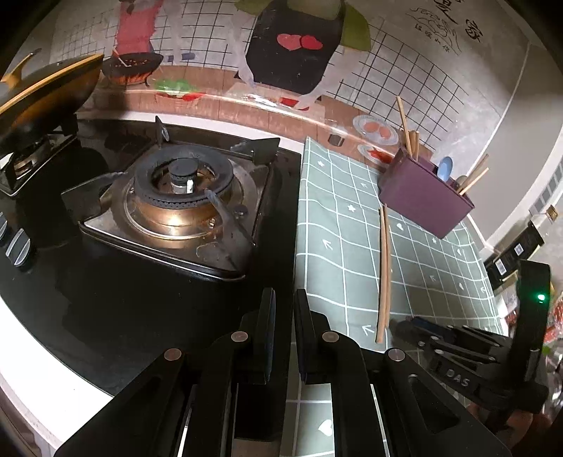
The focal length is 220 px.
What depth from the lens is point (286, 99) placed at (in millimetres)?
381

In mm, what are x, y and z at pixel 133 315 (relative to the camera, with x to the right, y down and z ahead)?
(-119, 63, 136)

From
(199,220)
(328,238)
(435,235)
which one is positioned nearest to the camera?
(199,220)

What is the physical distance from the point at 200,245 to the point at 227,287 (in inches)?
1.90

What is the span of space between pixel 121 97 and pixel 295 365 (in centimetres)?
64.9

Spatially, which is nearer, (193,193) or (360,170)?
(193,193)

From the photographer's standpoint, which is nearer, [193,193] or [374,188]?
[193,193]

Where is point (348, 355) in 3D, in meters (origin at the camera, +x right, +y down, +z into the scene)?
(0.023, 0.041, 0.065)

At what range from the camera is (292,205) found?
28.0 cm

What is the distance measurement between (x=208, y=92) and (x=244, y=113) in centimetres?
9.8

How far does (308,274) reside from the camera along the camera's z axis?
20.8cm

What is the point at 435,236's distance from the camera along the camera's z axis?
369 mm

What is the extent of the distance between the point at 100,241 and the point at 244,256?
0.153 meters

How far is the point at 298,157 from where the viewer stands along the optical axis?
372mm

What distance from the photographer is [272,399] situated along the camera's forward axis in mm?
127

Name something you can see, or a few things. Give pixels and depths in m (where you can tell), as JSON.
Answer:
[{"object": "chopsticks", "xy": [385, 267], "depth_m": 0.255}, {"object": "lidded wok", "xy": [46, 95]}, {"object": "gas burner", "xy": [179, 197], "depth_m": 0.188}]

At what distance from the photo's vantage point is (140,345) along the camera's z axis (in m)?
0.124

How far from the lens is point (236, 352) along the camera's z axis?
6.9 centimetres
